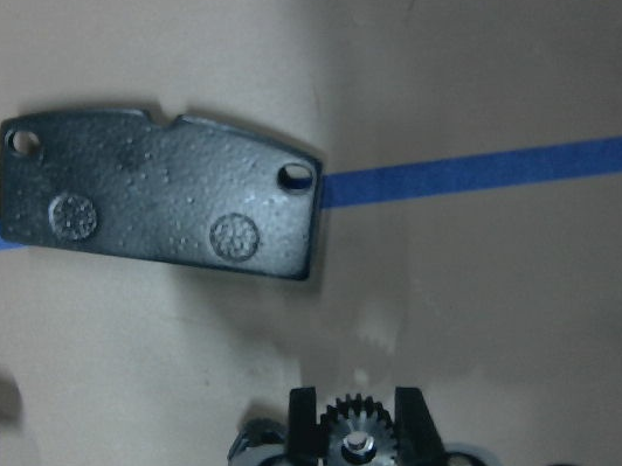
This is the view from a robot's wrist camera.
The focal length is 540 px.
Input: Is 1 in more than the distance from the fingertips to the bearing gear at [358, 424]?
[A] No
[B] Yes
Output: [B] Yes
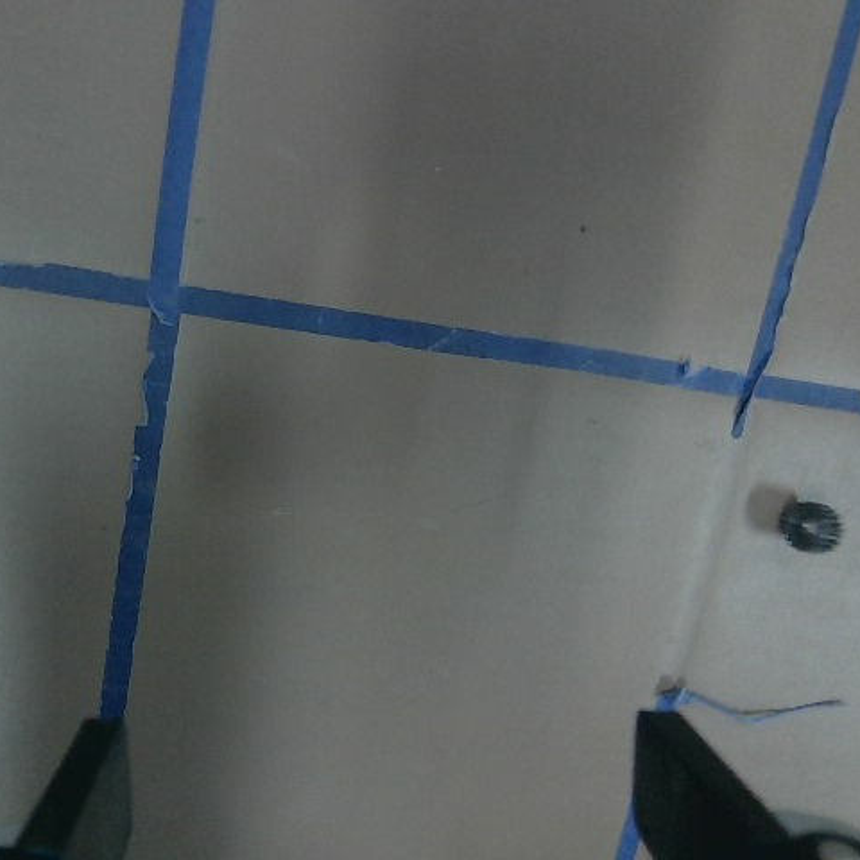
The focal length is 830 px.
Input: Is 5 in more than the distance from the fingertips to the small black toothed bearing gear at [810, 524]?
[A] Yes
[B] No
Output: [B] No
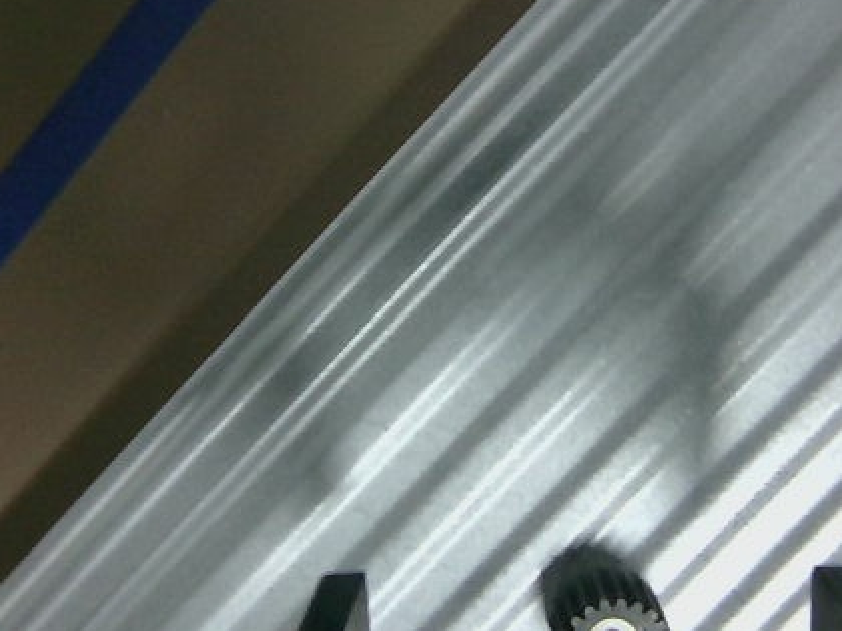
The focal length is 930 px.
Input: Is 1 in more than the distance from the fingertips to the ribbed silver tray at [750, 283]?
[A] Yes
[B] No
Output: [B] No
